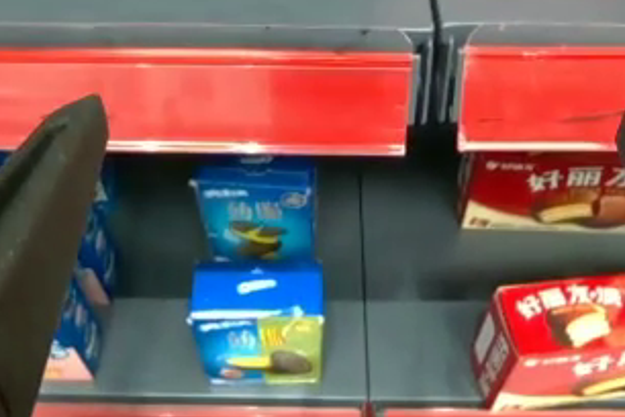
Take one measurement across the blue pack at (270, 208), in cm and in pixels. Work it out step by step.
Real size ≈ 9.3 cm
Endpoints: (201, 208), (313, 208)
Apparent size = 313 - 201 = 112 px
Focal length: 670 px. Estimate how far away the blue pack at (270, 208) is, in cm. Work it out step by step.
Depth = focal length × real size / apparent size = 670 × 9.3 / 112 = 55.6 cm
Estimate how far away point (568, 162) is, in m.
0.57
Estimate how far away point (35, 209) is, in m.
0.09
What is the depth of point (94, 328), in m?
0.56
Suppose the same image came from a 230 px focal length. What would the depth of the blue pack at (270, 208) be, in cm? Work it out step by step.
Depth = focal length × real size / apparent size = 230 × 9.3 / 112 = 19.1 cm
